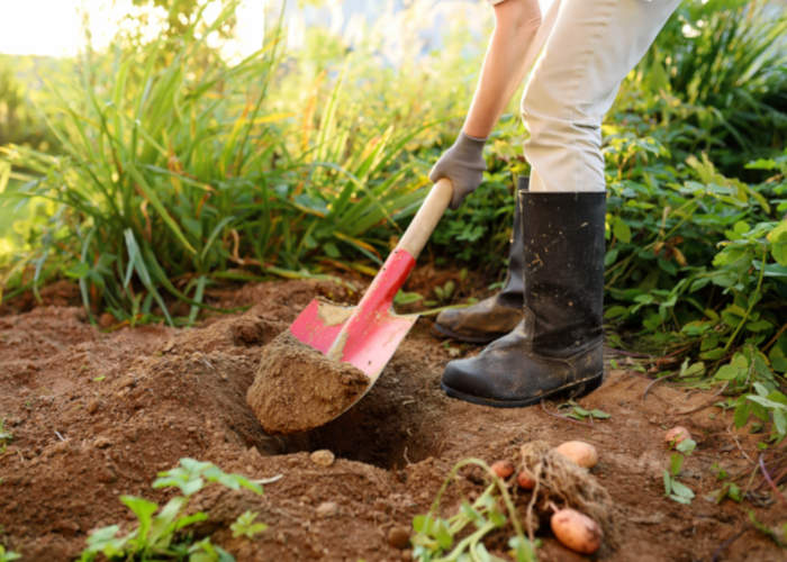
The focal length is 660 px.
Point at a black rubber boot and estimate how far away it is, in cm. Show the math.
Pixel: (548, 311)
Edge pixels: (512, 406), (588, 195)
Size in the image = √((588 − 512)² + (406 − 195)²) = 224 px
Physical size ≈ 39.3 cm
Depth = focal length × physical size / size in the image = 660 × 39.3 / 224 = 115.8 cm
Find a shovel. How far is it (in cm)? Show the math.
Pixel: (376, 307)
Edge pixels: (333, 359), (452, 186)
Size in the image = √((452 − 333)² + (359 − 186)²) = 210 px
Physical size ≈ 38.3 cm
Depth = focal length × physical size / size in the image = 660 × 38.3 / 210 = 120.4 cm
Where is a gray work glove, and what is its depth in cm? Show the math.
Pixel: (461, 166)
Edge pixels: (449, 206), (471, 137)
Size in the image = √((471 − 449)² + (206 − 137)²) = 72 px
Physical size ≈ 13.8 cm
Depth = focal length × physical size / size in the image = 660 × 13.8 / 72 = 126.5 cm
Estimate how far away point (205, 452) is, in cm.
93.9
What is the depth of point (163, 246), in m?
1.687
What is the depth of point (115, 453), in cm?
91.3
